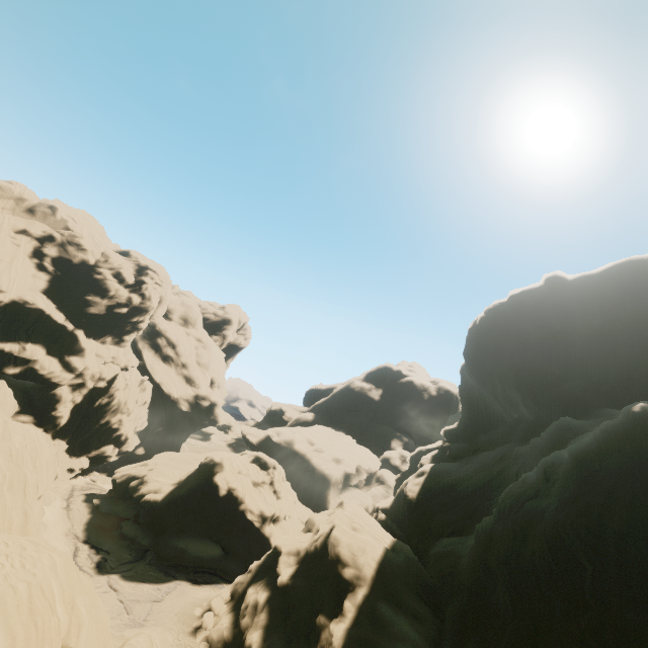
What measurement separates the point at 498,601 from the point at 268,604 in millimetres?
17615

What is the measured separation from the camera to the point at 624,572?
1526cm

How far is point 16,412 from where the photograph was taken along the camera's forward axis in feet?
139

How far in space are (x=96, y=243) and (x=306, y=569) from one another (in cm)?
6290

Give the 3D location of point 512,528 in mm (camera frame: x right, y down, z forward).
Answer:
(12048, 13017, 20672)

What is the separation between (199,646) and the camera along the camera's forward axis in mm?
25344

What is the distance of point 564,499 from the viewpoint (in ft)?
58.1

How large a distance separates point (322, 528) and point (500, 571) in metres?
16.7

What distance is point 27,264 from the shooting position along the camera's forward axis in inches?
1941

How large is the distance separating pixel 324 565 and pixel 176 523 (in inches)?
845

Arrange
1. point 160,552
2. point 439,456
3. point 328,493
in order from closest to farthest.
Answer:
point 160,552 < point 439,456 < point 328,493

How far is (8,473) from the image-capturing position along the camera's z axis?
22984 millimetres

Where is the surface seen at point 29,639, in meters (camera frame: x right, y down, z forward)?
(-9.62, 10.31, 10.59)

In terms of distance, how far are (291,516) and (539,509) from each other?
38150 mm

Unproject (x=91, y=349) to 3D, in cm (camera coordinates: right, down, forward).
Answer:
(-3709, 412, 5172)

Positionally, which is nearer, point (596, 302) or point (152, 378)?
point (596, 302)

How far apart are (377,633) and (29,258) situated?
64.5 metres

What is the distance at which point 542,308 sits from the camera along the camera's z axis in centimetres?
4066

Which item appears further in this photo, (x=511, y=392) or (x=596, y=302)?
(x=511, y=392)

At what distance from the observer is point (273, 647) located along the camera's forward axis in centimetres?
2311

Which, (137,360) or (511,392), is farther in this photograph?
(137,360)

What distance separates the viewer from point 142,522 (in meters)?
38.4

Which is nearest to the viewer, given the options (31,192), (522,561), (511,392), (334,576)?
(522,561)
